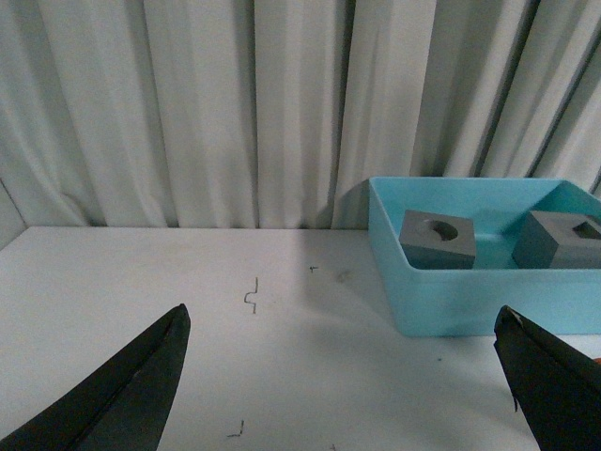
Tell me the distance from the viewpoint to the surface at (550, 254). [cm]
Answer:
46.1
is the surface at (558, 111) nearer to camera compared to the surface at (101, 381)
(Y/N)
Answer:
N
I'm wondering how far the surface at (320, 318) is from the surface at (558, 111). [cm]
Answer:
45.2
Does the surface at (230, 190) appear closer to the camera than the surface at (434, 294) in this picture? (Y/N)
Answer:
N
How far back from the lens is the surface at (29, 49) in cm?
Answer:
47.9
